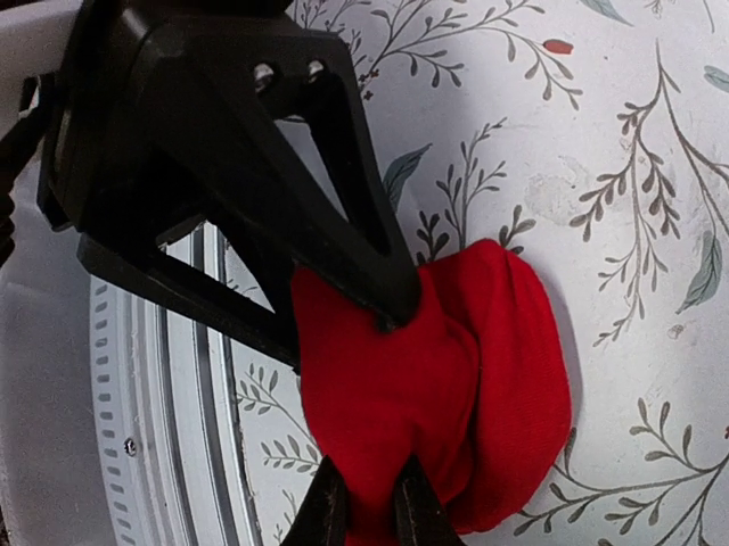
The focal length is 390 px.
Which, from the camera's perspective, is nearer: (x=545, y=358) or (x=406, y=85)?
(x=545, y=358)

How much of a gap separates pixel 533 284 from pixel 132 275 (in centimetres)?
10.9

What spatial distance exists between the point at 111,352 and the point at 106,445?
0.192 feet

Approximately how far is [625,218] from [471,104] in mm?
65

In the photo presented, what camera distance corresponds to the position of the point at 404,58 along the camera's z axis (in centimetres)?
13.9

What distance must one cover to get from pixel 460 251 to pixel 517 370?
0.039m

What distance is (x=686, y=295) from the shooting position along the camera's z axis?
0.084 m

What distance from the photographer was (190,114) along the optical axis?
0.059 m

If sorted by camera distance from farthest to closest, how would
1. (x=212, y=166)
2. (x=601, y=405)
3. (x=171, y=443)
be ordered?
(x=171, y=443) > (x=601, y=405) > (x=212, y=166)

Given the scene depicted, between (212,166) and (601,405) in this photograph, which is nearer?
(212,166)

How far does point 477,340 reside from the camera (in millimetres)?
103

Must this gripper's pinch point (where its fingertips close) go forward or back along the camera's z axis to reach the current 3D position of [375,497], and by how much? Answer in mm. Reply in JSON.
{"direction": "back", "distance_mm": 23}

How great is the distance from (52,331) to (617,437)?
13.83 inches

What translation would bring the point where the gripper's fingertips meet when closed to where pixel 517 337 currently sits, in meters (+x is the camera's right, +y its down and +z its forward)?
(0.039, -0.034, 0.004)

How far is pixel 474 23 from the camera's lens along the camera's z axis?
129 mm

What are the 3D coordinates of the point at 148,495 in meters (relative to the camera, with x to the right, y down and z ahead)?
(-0.114, 0.118, 0.157)

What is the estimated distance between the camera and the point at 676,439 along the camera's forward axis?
7.8 cm

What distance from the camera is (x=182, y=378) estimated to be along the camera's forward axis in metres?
0.159

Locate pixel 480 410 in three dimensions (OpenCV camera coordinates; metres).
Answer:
(0.030, 0.037, 0.096)

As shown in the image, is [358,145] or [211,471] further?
[211,471]

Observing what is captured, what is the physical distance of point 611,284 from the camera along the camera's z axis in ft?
0.313

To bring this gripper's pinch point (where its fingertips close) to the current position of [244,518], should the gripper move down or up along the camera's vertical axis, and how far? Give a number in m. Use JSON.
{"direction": "down", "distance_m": 0.050}

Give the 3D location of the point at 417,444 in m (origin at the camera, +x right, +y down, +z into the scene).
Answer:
(0.012, 0.041, 0.084)

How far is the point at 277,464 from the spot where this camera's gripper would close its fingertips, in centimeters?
5.5

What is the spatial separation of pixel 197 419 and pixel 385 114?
0.149 meters

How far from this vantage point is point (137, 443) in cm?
16.5

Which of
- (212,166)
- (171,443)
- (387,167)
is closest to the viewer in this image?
(212,166)
